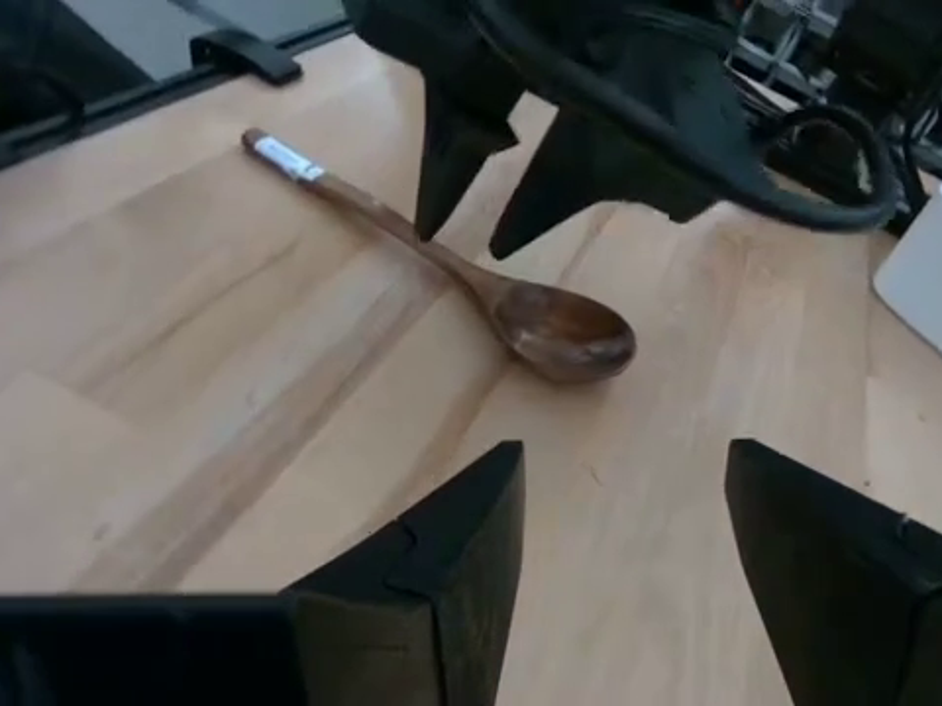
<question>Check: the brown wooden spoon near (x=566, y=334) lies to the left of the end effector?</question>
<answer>yes</answer>
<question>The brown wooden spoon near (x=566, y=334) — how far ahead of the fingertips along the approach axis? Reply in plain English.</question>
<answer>The approach depth from the fingertips to the brown wooden spoon near (x=566, y=334) is about 18.5 centimeters.</answer>
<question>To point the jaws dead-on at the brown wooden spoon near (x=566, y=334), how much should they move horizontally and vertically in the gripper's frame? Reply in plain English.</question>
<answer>In the gripper's own frame, pointing the fingers straight at the brown wooden spoon near (x=566, y=334) calls for a shift of 1.0 centimeters left and 3.9 centimeters down.</answer>
